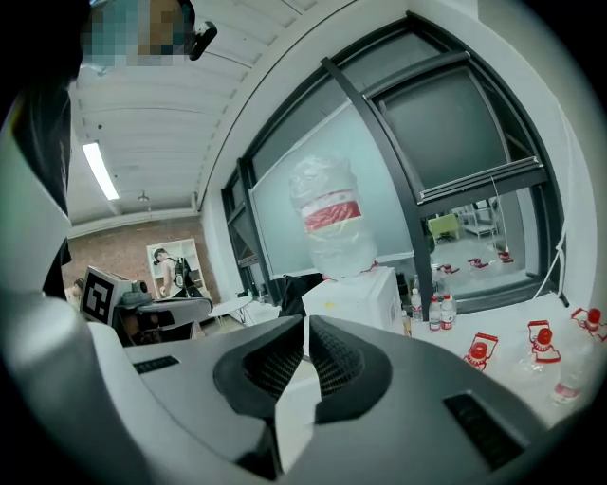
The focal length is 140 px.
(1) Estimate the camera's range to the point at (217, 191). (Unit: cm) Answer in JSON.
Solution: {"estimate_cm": 222.1}
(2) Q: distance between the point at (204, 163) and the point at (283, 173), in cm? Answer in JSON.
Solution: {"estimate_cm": 149.5}
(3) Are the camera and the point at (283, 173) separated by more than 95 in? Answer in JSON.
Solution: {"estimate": false}
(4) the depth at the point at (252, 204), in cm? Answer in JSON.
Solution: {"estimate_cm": 183.6}
